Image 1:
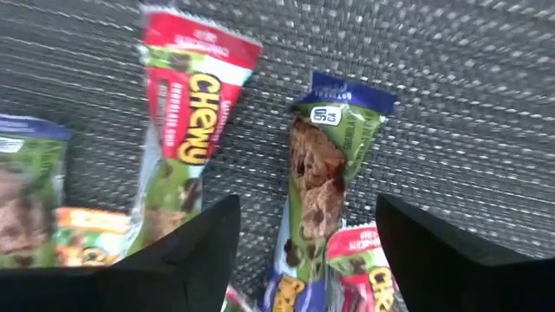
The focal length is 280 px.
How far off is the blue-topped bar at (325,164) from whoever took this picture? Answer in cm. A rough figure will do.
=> 12
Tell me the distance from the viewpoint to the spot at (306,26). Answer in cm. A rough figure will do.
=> 12
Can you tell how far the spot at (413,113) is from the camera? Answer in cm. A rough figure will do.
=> 13
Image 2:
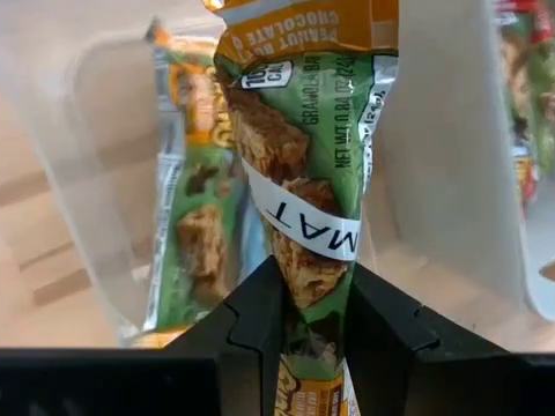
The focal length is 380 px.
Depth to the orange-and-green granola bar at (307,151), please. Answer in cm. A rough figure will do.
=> 7
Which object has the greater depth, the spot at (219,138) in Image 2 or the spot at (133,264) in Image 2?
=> spot at (133,264) in Image 2
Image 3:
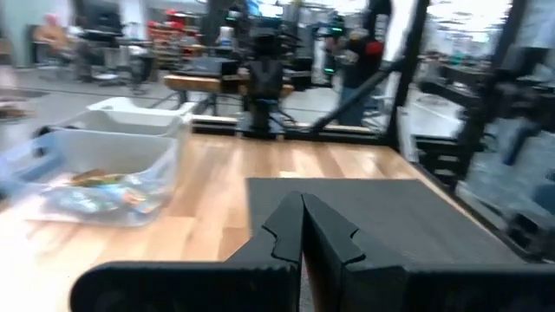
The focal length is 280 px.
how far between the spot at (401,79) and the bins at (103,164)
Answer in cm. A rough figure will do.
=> 70
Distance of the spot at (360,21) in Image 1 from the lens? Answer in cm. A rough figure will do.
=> 12
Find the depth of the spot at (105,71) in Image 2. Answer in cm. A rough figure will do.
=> 15
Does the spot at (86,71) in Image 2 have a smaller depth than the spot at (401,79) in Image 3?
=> Yes.
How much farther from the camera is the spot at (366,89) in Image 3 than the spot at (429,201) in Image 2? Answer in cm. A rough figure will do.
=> 58
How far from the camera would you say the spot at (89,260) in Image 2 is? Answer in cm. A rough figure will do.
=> 16
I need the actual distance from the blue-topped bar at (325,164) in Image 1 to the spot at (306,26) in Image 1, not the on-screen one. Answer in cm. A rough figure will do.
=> 6
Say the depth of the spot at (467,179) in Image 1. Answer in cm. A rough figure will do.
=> 14
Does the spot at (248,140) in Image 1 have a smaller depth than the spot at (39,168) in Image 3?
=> Yes.
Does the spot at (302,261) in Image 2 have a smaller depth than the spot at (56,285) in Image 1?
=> No.
